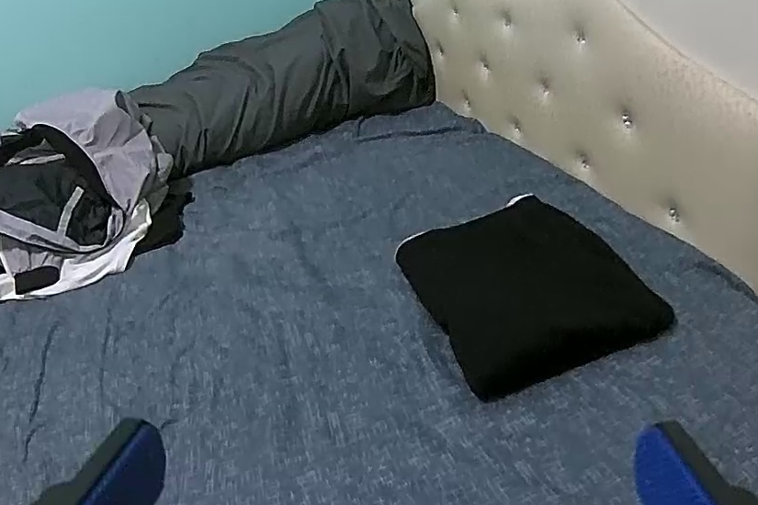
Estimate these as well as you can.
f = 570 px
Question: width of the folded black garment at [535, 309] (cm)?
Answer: 21.8

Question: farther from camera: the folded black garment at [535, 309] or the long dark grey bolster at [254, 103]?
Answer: long dark grey bolster

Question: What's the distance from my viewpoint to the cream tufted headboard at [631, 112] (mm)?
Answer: 667

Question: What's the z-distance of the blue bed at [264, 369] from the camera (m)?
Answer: 0.642

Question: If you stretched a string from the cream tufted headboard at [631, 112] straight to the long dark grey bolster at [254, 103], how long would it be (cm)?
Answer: 80.4

